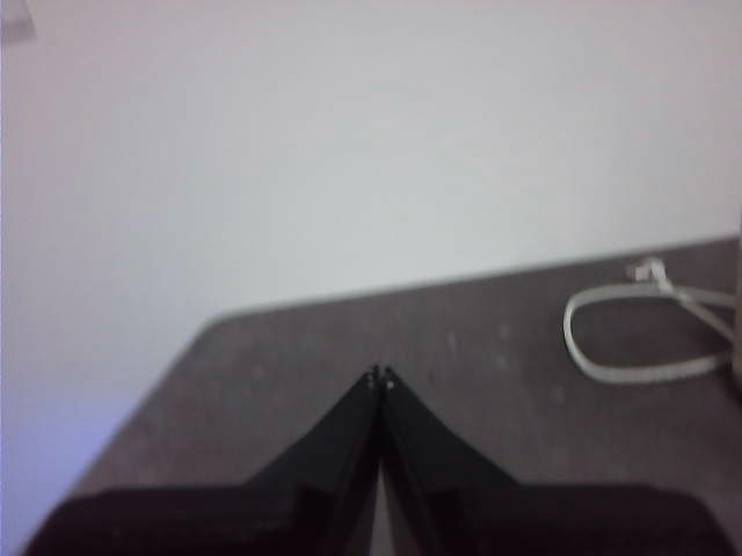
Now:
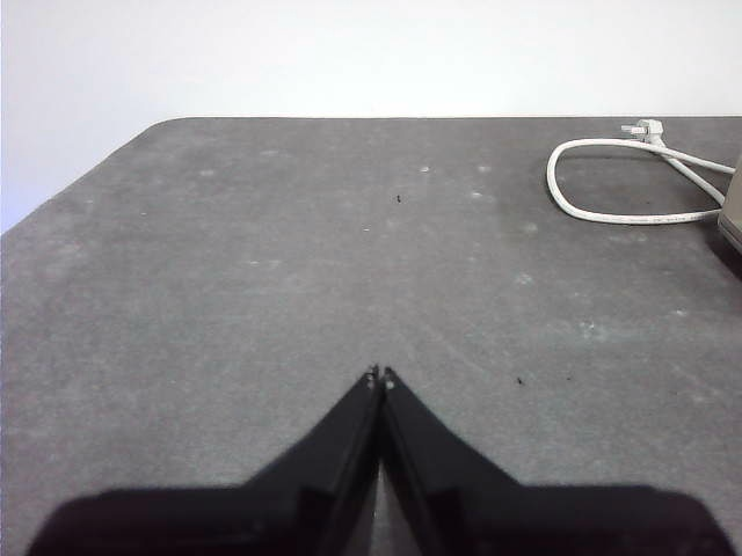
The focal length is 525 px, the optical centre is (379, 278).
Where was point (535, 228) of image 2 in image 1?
[560, 394]
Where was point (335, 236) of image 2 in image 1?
hidden
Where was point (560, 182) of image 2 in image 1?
[578, 338]
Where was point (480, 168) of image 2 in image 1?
[502, 332]
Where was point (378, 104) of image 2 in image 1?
[400, 276]
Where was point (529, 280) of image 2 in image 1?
[563, 456]
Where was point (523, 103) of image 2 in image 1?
[531, 256]
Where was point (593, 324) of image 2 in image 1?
hidden
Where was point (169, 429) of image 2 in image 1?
out of view
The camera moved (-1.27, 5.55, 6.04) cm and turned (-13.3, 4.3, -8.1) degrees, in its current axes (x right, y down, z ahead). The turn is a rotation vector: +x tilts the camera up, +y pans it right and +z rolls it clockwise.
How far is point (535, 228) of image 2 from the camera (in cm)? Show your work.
In image 1: (560, 394)
Lens distortion: small
With the camera's turn undone = (560, 394) rotated by (13.3, -4.3, 8.1) degrees = (504, 290)
Disparity in y = 290 - 228 = 62 px
Pixels from centre = 290 - 278 = 12 px
Depth = (focal length · move down - pixels from centre · move ahead) / disparity = (525 · 5.55 - 12 · 6.04) / 62 = (2913.75 - 72.48) / 62 = 2841.27 / 62 = 45.8 cm
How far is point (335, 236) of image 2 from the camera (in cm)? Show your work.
In image 1: hidden, so can't triangulate
Estimated depth ≈ 45.5 cm
